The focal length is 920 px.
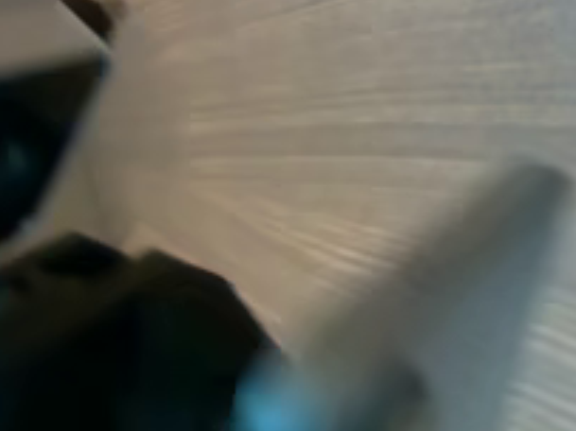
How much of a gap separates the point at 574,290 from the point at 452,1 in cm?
10.3

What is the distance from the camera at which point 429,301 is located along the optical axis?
10.1 centimetres

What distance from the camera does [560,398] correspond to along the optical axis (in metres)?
0.315

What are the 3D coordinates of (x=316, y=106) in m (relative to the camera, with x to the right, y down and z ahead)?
(0.014, -0.049, 0.421)

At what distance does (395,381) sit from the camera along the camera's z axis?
3.68 inches

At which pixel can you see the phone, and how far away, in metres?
(410, 426), 0.098 metres

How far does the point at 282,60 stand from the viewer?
0.440m

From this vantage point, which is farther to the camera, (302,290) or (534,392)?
(302,290)

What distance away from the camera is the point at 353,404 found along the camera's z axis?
84 millimetres

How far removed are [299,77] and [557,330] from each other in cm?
18.0

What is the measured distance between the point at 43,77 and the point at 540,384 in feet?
0.812

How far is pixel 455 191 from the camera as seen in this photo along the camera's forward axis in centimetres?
33.7

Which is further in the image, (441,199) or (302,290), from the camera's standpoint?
(302,290)

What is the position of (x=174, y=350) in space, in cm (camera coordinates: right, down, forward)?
(-2.1, 2.6, 18.1)

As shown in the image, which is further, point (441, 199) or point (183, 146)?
point (183, 146)

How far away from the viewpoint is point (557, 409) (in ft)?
1.049

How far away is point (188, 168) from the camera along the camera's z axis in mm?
625

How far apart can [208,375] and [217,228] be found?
43.4 cm
